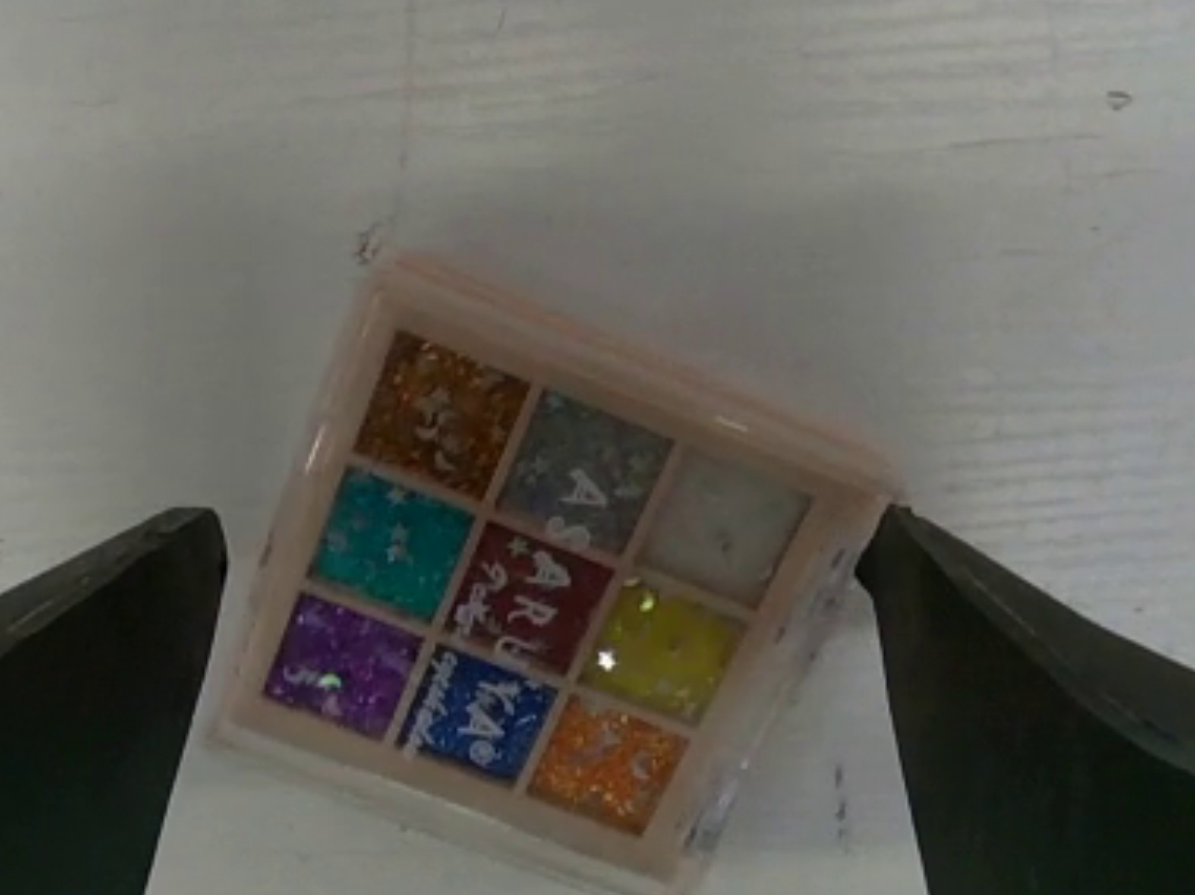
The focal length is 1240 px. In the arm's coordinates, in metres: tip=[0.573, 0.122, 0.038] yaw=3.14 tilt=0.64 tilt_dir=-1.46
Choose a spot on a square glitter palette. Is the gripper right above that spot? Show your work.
Square glitter palette: at (556, 562)
Spot straight below the gripper: (553, 517)
Gap right in the picture: about 0.001 m
Gap up in the picture: about -0.007 m
Picture right, in the arm's axes = (cos(yaw), sin(yaw)) = (cos(3.14), sin(3.14)) = (-1.000, 0.002)
Picture up, in the arm's axes = (-sin(yaw), cos(yaw)) = (-0.002, -1.000)
Move = gap right * picture right + gap up * picture up = 0.001 * (-1.000, 0.002) + (-0.007) * (-0.002, -1.000) = (-0.001, 0.007) m
Target = tip + move = (0.573, 0.122) + (-0.001, 0.007) = (0.572, 0.129) m
Length of the move = sqrt((-0.001)^2 + 0.007^2) = 0.007 m
Lined up (within 0.02 m)? 0.007 < 0.02, so yes
